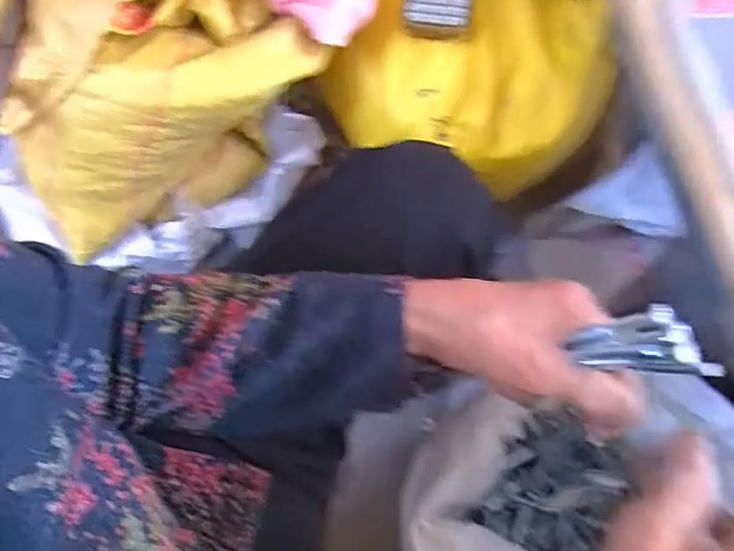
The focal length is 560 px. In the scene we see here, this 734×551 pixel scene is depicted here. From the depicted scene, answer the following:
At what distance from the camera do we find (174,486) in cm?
36.2

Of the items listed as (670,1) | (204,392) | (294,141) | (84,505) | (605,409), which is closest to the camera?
(84,505)

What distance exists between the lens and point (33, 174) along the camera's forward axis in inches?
19.24

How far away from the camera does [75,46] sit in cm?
40.4

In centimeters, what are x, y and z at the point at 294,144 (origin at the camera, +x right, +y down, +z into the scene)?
(-7.6, -13.7, 57.1)

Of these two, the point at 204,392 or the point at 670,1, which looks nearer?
the point at 204,392

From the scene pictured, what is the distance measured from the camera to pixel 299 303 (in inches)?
12.81

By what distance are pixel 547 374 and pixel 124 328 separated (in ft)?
0.786

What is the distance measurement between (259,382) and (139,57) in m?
0.287

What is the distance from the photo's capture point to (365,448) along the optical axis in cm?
79.1

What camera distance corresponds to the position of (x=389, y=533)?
772mm

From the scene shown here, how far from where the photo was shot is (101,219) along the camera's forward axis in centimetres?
52.5

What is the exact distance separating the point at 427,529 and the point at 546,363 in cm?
21.4

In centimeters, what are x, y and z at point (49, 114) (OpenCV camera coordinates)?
(-26.1, -13.2, 44.1)

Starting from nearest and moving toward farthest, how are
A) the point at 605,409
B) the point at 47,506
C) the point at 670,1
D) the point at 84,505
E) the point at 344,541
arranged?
1. the point at 47,506
2. the point at 84,505
3. the point at 605,409
4. the point at 670,1
5. the point at 344,541

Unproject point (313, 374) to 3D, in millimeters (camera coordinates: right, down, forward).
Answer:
(-32, 57, 332)

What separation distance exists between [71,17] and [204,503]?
14.07 inches

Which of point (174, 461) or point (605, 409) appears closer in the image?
point (605, 409)

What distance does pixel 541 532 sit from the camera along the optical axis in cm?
56.7

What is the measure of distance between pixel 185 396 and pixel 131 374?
34mm

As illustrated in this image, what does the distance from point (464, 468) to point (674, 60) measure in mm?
350

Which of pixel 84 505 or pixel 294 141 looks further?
pixel 294 141

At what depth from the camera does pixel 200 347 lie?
32.6 centimetres
